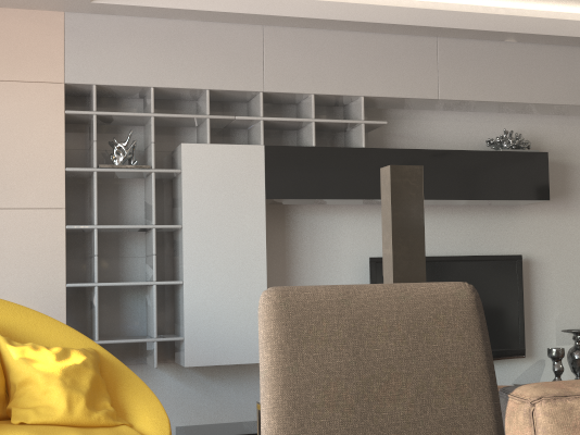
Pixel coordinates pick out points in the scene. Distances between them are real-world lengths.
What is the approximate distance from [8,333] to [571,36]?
3.94 m

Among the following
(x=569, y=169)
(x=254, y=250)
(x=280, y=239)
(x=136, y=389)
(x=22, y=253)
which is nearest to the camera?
(x=136, y=389)

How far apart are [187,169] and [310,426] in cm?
425

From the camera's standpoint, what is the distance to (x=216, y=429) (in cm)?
567

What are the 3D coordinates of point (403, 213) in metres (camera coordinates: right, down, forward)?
(0.30, -0.01, 2.50)

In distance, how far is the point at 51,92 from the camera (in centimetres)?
540

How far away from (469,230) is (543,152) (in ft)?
2.36

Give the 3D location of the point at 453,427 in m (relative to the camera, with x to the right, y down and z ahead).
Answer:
(0.25, 0.32, 1.45)

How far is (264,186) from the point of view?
5679mm

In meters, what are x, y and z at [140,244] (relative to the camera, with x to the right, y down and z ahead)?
(-0.89, 0.16, 5.82)

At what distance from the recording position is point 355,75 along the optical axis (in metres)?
5.88

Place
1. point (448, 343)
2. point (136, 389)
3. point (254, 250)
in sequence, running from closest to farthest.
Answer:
point (448, 343), point (136, 389), point (254, 250)

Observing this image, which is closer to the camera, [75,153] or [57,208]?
[57,208]

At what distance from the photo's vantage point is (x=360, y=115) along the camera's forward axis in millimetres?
5911

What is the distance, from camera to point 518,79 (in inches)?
243

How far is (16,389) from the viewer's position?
12.3 feet

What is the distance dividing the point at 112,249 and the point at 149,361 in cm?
70

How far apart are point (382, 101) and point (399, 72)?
227 millimetres

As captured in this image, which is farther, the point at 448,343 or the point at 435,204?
the point at 435,204

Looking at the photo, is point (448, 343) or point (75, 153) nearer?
point (448, 343)

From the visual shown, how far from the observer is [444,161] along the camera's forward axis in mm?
6000

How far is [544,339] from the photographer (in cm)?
653

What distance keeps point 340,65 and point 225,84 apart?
731 mm
